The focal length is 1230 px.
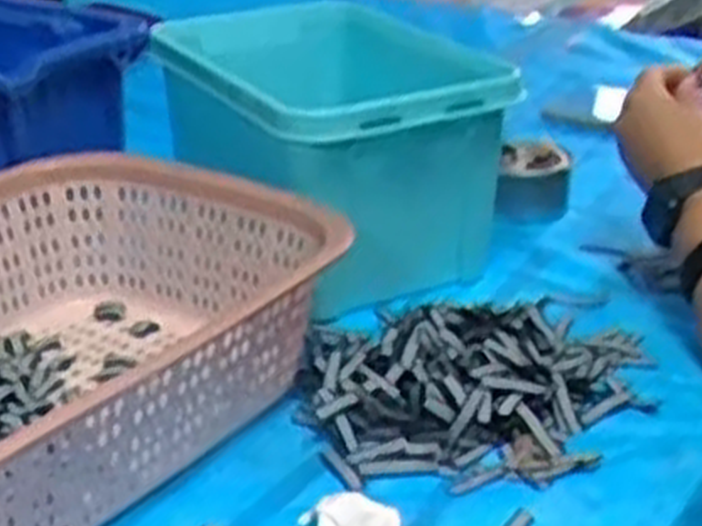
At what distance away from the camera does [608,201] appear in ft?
3.173

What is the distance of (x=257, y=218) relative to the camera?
78.2 cm

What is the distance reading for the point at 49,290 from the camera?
842mm

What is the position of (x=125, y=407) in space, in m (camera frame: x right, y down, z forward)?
(-0.113, 0.072, 0.613)

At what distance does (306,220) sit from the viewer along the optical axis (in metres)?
0.747

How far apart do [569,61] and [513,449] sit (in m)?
0.650

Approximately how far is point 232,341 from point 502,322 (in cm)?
20.3

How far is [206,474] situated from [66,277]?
0.221 m

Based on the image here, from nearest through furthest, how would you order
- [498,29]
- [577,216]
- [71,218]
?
[71,218] < [577,216] < [498,29]

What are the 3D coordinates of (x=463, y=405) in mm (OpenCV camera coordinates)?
(64, 81, 702)

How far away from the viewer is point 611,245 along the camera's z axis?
879mm

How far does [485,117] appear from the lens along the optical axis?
2.651ft

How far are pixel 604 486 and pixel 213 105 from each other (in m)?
0.396

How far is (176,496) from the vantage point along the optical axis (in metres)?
0.677

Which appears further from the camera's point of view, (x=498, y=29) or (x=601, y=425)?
(x=498, y=29)

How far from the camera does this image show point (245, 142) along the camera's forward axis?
2.802ft

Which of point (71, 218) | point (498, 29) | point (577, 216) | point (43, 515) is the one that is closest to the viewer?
point (43, 515)

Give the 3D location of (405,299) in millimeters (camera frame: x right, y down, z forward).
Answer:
(38, 25, 849)

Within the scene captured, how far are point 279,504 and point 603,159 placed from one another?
497 mm

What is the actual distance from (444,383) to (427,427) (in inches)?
1.19

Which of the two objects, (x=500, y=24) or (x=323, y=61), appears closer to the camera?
(x=323, y=61)

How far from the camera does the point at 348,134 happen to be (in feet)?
2.564
